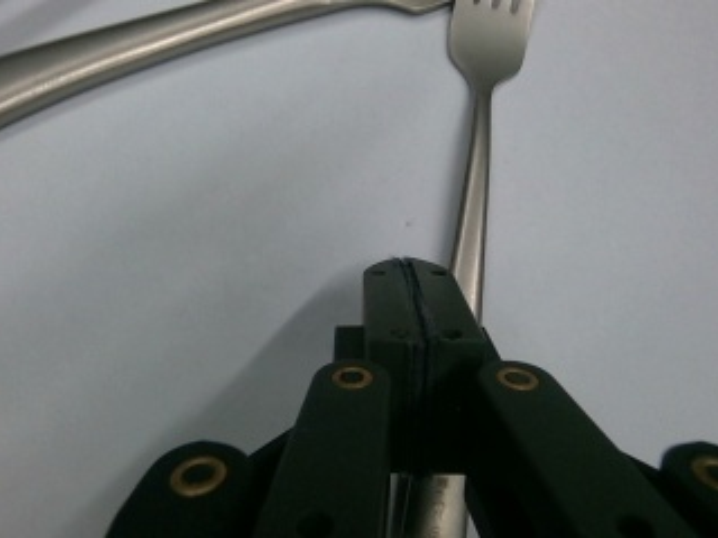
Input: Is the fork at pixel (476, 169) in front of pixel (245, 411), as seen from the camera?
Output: No.
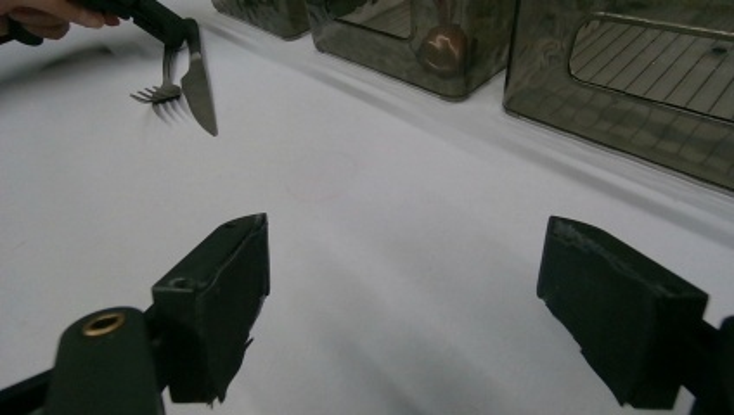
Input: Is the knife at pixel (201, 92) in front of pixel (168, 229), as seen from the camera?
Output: No.
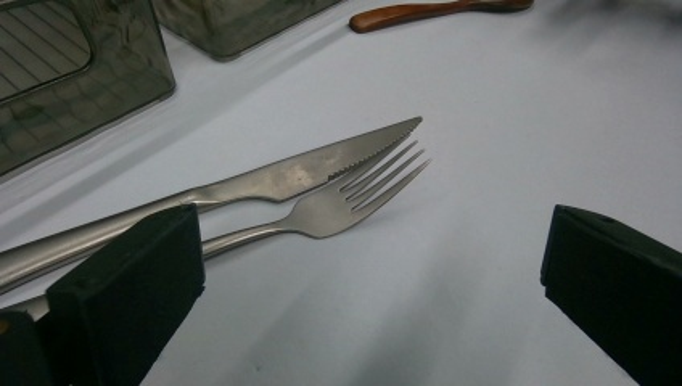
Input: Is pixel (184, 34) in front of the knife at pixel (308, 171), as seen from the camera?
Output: No.
